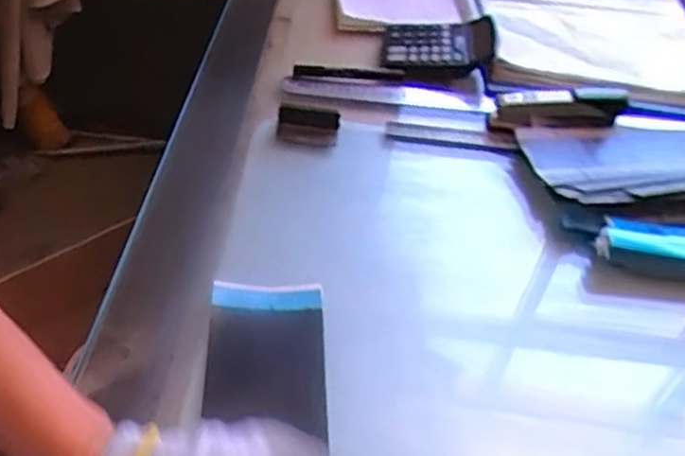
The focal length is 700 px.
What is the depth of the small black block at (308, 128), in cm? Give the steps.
Edges: (277, 121), (338, 130)
Physical size ≈ 7.2 cm
Size in the image = √((338 − 277)² + (130 − 121)²) = 62 px
Depth = focal length × physical size / size in the image = 700 × 7.2 / 62 = 81.3 cm
